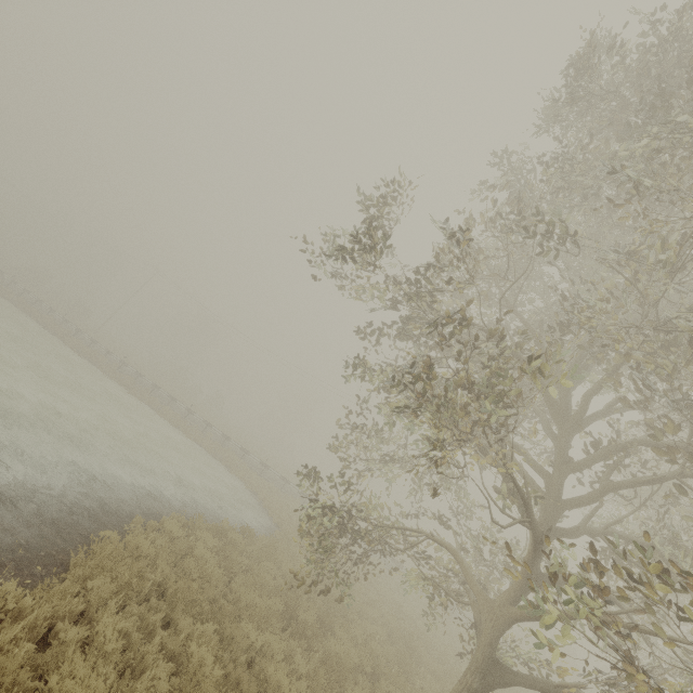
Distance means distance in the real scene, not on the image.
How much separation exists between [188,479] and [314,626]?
9.99 meters

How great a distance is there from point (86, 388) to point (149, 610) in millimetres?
18613

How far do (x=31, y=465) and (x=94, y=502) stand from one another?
1.80 metres

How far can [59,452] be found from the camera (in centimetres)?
1031

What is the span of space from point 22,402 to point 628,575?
17.0 metres

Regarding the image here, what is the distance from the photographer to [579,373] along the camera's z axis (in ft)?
29.5

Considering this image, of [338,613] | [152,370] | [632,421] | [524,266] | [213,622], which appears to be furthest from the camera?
[152,370]

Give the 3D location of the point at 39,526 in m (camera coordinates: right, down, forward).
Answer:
(-5.95, 3.49, 6.71)

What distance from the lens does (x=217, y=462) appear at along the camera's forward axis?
23.0m

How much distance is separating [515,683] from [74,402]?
755 inches

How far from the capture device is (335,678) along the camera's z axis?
7402mm

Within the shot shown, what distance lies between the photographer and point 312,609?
372 inches

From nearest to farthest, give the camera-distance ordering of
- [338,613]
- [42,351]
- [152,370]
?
1. [338,613]
2. [42,351]
3. [152,370]

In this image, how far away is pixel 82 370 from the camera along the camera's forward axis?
80.7 ft

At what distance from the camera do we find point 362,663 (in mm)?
8648

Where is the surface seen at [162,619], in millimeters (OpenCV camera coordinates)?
(-3358, 5003, 6340)

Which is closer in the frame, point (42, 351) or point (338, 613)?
point (338, 613)

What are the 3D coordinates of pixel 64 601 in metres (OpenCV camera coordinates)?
(-4.05, 3.67, 4.98)

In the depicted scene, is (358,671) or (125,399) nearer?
(358,671)

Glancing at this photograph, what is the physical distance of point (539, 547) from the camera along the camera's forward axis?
6.48 m

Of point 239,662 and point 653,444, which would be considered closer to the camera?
point 239,662

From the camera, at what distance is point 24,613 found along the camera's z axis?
15.2 feet
